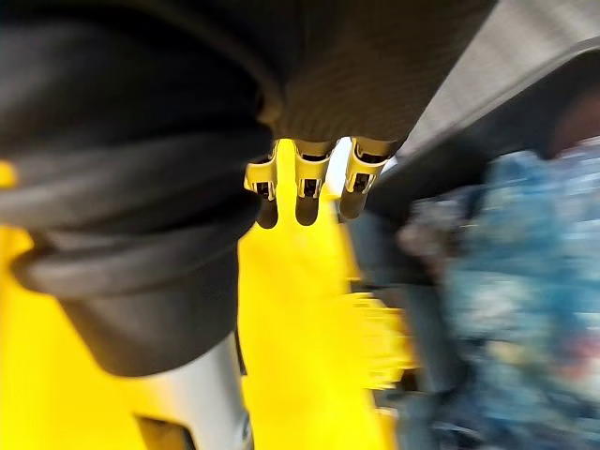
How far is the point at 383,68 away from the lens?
6.1cm

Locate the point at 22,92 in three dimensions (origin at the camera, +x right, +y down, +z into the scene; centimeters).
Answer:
(-3.2, -1.7, 3.3)

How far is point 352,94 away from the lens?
0.066m

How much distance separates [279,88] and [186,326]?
52 millimetres

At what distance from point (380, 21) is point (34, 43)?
51 millimetres

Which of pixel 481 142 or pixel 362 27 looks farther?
pixel 481 142

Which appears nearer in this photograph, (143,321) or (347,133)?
(143,321)

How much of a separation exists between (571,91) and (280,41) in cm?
25.0

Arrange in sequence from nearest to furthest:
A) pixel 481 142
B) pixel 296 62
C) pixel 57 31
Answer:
pixel 57 31 → pixel 296 62 → pixel 481 142

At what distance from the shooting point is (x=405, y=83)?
66mm

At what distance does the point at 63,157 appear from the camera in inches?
1.55

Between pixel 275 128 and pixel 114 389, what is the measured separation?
21.6 cm

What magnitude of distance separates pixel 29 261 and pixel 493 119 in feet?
0.899

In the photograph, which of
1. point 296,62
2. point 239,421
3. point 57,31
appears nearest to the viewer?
point 57,31

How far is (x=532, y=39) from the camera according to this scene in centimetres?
57.2

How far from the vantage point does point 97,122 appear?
39 millimetres

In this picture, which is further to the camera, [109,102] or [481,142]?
[481,142]

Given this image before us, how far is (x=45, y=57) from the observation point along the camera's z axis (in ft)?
0.107

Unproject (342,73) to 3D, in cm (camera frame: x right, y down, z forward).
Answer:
(1.1, -3.5, 6.0)

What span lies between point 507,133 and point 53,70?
0.291m

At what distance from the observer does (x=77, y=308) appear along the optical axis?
0.053m

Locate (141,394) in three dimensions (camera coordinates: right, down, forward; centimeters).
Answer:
(-3.3, 3.4, 6.2)

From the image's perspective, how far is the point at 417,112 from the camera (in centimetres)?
7.9
